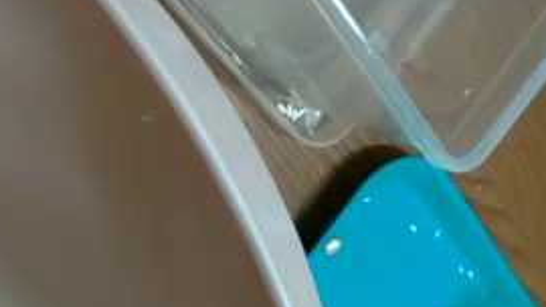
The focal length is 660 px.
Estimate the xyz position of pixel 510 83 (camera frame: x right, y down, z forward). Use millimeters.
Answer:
(91, -27, 247)

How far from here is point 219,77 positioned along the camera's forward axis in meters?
0.29

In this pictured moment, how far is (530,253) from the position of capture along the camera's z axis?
45.4 cm

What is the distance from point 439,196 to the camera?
0.37 m

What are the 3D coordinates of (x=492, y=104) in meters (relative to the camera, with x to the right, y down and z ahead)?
(0.084, -0.019, 0.246)

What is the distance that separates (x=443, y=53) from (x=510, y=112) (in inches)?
4.92

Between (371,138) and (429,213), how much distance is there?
6.5cm

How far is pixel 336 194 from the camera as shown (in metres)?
0.34

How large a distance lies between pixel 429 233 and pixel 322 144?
10.0 centimetres

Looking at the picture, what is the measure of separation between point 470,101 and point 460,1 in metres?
0.13

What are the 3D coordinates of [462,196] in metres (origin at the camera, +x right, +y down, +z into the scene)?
(0.108, 0.025, 0.367)

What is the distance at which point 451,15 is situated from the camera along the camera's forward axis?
356mm

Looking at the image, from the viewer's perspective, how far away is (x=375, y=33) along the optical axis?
0.33 meters

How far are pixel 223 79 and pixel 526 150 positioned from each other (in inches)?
9.23

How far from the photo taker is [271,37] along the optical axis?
29.7 centimetres

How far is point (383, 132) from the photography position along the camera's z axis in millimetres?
351

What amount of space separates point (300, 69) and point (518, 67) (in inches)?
3.96

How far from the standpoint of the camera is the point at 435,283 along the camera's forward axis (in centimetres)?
39.4
